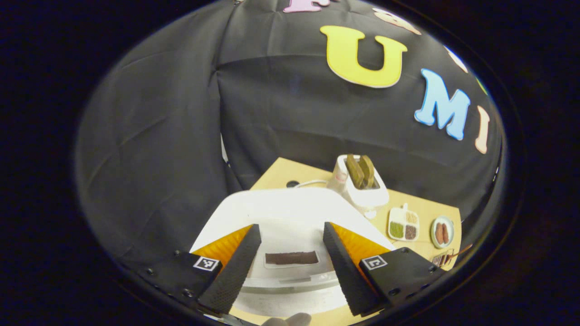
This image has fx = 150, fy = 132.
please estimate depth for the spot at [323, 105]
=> I'd say 553 millimetres.
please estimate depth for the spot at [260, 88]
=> I'd say 581 millimetres.
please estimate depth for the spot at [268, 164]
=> I'd say 864 millimetres.
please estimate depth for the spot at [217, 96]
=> I'd say 630 millimetres.
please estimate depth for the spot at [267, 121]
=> I'd say 682 millimetres.
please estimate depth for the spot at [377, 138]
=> I'd say 555 millimetres.
